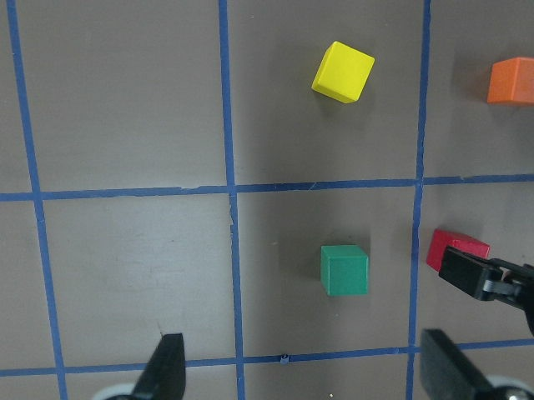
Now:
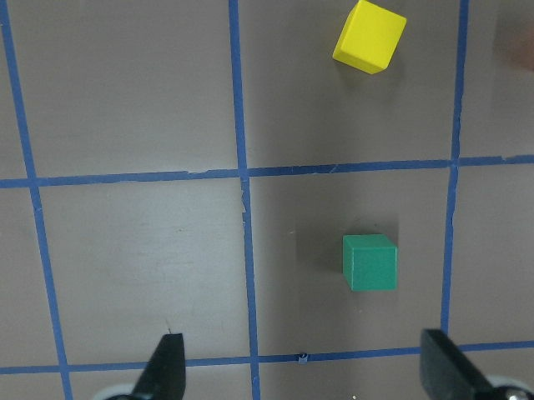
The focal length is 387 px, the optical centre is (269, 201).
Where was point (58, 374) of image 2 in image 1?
[55, 376]
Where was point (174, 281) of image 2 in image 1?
[167, 287]
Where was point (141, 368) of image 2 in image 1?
[136, 369]
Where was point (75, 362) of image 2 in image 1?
[71, 364]
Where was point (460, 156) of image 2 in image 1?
[424, 176]
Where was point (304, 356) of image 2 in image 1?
[286, 357]
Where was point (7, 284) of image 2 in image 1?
[8, 291]
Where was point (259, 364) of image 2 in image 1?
[244, 365]
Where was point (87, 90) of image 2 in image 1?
[90, 113]
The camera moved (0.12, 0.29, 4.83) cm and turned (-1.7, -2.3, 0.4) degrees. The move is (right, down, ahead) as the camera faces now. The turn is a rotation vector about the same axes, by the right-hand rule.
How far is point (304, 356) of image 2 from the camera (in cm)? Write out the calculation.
In image 1: (286, 357)
Lens distortion: small
Without the rotation = (286, 357) rotated by (1.7, 2.3, -0.4) degrees = (302, 344)
Parallax in y = 344 − 356 = -12 px
Pixels from centre = 344 − 201 = 143 px
Depth = (focal length × move down − pixels from centre × move ahead) / parallax = (387 × 0.29 − 143 × 4.83) / (-12) = (112.23 − 690.69) / (-12) = -578.46 / (-12) = 48.2 cm
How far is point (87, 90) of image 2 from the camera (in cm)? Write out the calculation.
In image 1: (90, 113)
Lens distortion: small
Without the rotation = (90, 113) rotated by (1.7, 2.3, -0.4) degrees = (107, 104)
Parallax in x = 107 − 87 = 20 px
Pixels from centre = 107 − 269 = -162 px
Depth = (focal length × move right − pixels from centre × move ahead) / parallax = (387 × 0.12 − (-162) × 4.83) / 20 = (46.44 − (-782.46)) / 20 = 828.9 / 20 = 41.4 cm
